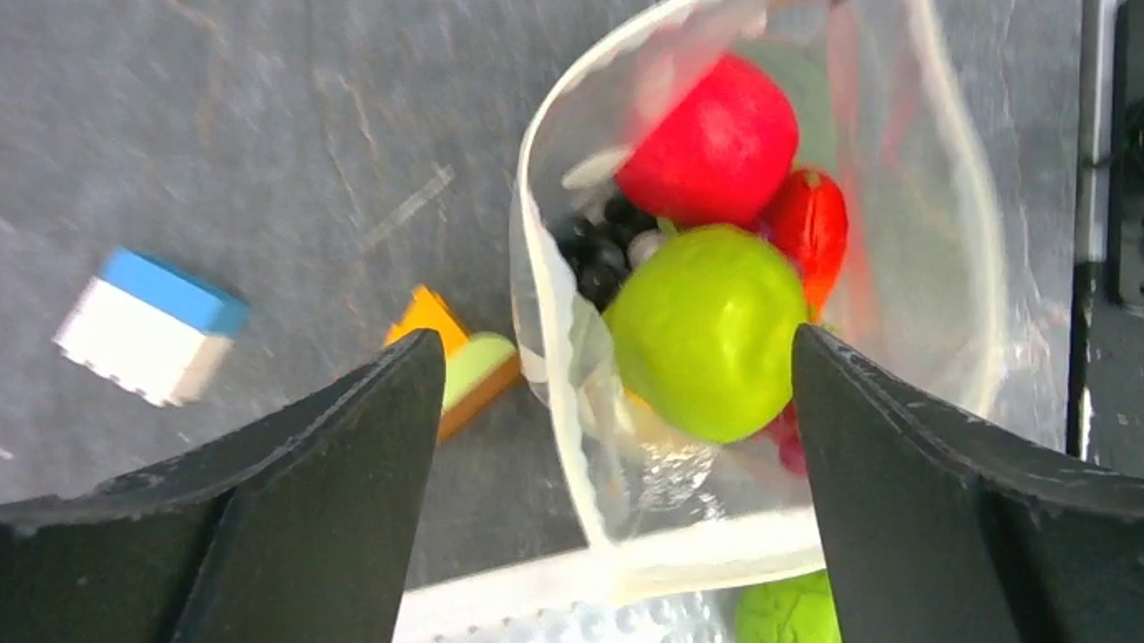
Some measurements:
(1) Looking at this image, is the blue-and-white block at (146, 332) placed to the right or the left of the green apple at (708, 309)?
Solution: left
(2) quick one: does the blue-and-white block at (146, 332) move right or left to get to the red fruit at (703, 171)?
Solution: right
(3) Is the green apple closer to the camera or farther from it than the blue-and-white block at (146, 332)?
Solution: closer
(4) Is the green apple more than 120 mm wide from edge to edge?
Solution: no
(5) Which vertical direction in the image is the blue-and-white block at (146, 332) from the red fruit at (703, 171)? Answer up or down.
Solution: down
